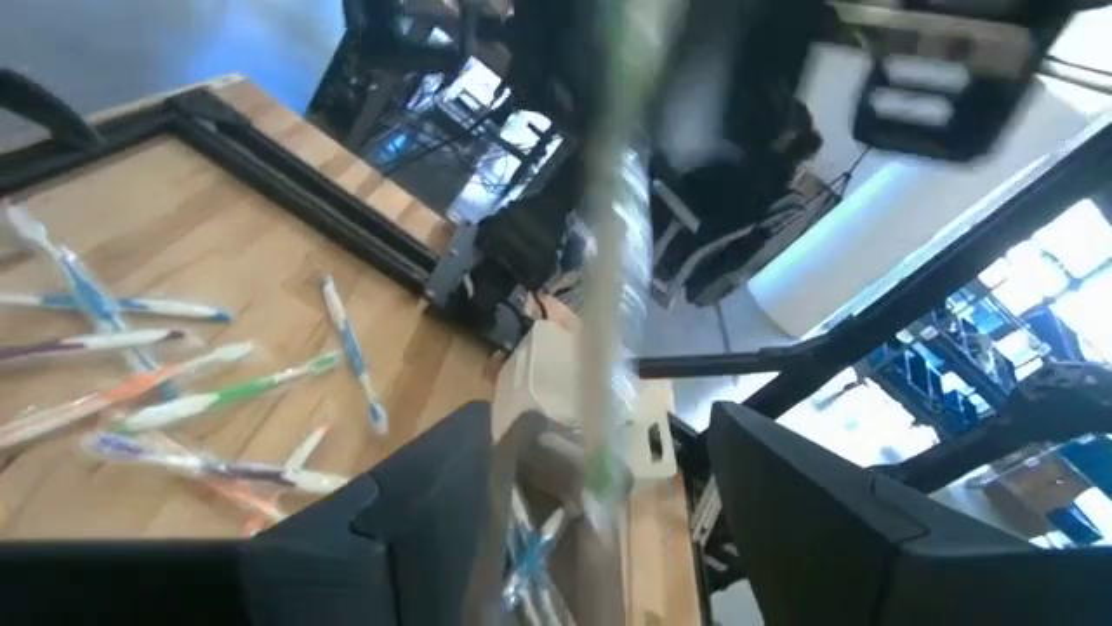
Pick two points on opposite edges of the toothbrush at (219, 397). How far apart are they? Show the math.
Real span ~ 17.2 cm
Edges: (118, 428), (338, 362)
Span in the image = sqrt((338 - 118)**2 + (428 - 362)**2) = 230 px
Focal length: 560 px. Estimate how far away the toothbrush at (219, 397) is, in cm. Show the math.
Distance from the camera = focal length * real span / span in the image = 560 * 17.2 / 230 = 41.9 cm
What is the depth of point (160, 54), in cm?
200.8
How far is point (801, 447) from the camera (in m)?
0.083
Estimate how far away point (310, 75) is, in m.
2.564
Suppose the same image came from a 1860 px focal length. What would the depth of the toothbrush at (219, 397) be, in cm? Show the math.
Distance from the camera = focal length * real span / span in the image = 1860 * 17.2 / 230 = 139.1 cm
